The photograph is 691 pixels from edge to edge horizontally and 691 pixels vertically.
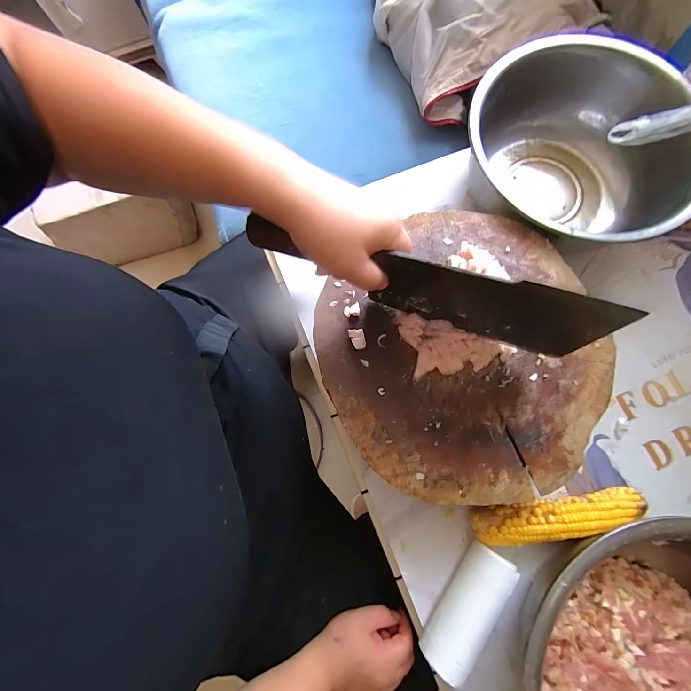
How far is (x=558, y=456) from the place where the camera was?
30.8cm

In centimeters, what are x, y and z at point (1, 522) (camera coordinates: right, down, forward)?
(-14.3, 7.3, 13.3)

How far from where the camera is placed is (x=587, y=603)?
30.6 cm

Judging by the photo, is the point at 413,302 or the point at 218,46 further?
the point at 218,46

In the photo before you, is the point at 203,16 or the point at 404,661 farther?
the point at 203,16

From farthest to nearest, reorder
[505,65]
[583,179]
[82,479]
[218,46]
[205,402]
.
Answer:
[218,46] > [583,179] > [505,65] > [205,402] > [82,479]

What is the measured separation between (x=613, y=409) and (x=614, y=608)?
216 millimetres

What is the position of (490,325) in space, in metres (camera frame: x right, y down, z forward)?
(0.134, -0.019, 0.295)

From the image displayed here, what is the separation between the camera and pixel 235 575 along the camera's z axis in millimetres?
213

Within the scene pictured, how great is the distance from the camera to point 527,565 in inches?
14.38

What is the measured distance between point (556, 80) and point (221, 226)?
609mm

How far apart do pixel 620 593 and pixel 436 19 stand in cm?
91.6

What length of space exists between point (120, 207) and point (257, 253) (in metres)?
0.639

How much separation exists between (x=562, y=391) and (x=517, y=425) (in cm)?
6.0

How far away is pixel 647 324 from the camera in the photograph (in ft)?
1.407

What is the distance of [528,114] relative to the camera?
0.457 meters

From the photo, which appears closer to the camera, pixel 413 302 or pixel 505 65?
pixel 413 302

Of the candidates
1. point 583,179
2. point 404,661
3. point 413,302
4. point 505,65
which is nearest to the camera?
point 413,302

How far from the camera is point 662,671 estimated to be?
27.2 cm

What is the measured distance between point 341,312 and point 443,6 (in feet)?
2.233

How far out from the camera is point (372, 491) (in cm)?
39.3

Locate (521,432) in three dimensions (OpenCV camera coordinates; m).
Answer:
(0.173, 0.085, 0.314)

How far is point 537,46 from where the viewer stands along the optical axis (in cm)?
40.7
